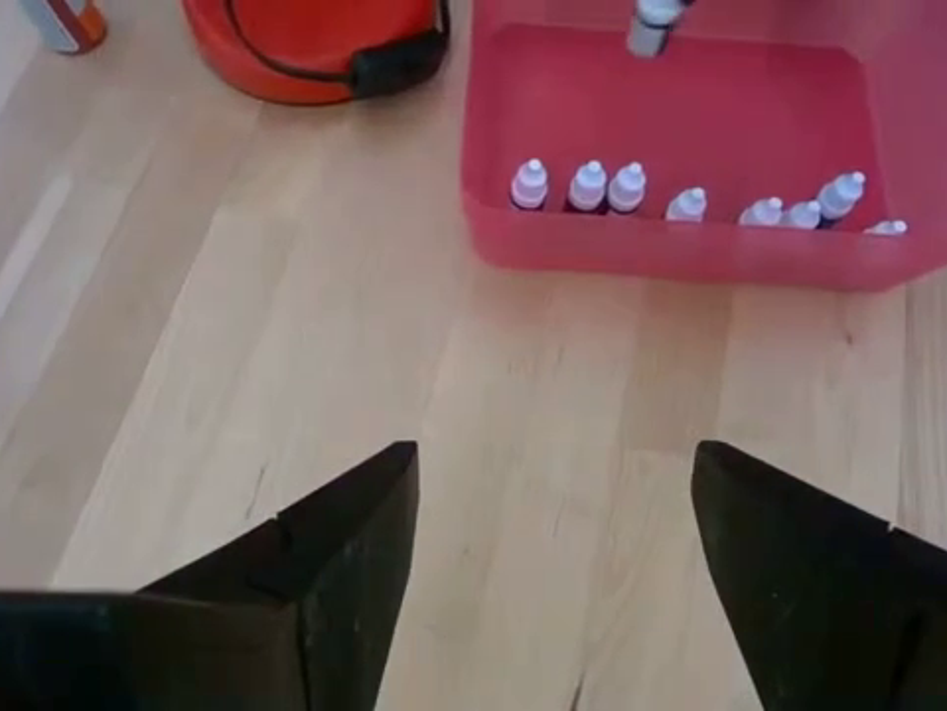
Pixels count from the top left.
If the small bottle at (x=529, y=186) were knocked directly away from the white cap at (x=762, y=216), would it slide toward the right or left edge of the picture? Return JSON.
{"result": "left"}

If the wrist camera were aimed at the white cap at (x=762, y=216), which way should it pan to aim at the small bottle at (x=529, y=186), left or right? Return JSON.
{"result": "left"}

